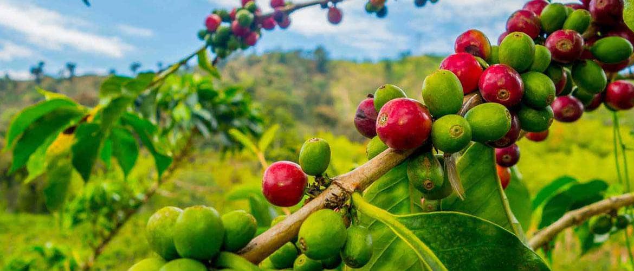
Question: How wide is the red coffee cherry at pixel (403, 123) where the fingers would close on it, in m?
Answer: 0.014

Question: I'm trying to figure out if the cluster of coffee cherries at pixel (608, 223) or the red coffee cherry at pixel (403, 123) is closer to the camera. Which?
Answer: red coffee cherry

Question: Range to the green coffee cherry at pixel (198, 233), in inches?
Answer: 5.1

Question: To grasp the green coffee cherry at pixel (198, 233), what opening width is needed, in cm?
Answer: 1.3

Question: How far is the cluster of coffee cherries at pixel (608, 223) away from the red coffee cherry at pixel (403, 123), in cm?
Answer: 23.2

